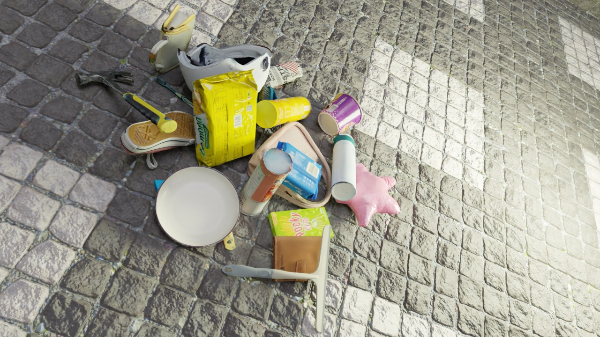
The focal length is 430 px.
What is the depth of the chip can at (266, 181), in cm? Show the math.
Opposite edges: (284, 151), (243, 214)
Actual span across the line of sight: about 17.4 cm
Apparent span = sqrt((284 - 243)^2 + (214 - 151)^2) = 75 px
Distance from the camera = focal length * actual span / apparent span = 430 * 17.4 / 75 = 99.8 cm
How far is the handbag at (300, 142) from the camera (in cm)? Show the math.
Opposite edges: (256, 150), (329, 200)
Actual span across the line of sight: about 23.7 cm
Apparent span = sqrt((329 - 256)^2 + (200 - 150)^2) = 88 px
Distance from the camera = focal length * actual span / apparent span = 430 * 23.7 / 88 = 115.8 cm
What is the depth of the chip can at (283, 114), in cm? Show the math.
Opposite edges: (256, 115), (311, 109)
Actual span across the line of sight: about 15.0 cm
Apparent span = sqrt((311 - 256)^2 + (115 - 109)^2) = 55 px
Distance from the camera = focal length * actual span / apparent span = 430 * 15.0 / 55 = 117.3 cm
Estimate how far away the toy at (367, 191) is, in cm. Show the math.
Opposite edges: (336, 200), (400, 211)
Actual span across the line of sight: about 18.0 cm
Apparent span = sqrt((400 - 336)^2 + (211 - 200)^2) = 65 px
Distance from the camera = focal length * actual span / apparent span = 430 * 18.0 / 65 = 119.1 cm
